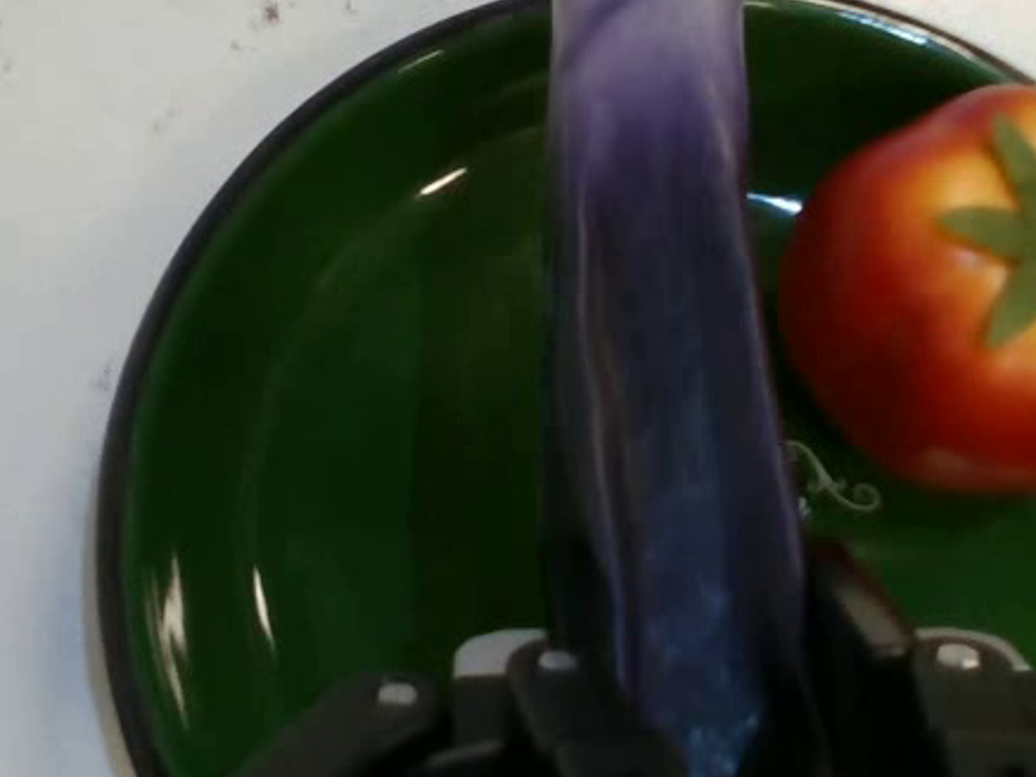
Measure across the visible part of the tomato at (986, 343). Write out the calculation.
Real size ≈ 7.5 cm
Opposite edges: (986, 88), (986, 491)
Size in the image = 491 - 88 = 403 px
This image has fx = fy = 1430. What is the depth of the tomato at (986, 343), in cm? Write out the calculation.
Depth = focal length × real size / size in the image = 1430 × 7.5 / 403 = 26.6 cm
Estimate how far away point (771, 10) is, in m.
0.295
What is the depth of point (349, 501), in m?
0.279
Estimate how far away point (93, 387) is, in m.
0.288
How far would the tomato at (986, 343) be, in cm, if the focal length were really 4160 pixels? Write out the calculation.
Depth = focal length × real size / size in the image = 4160 × 7.5 / 403 = 77.4 cm
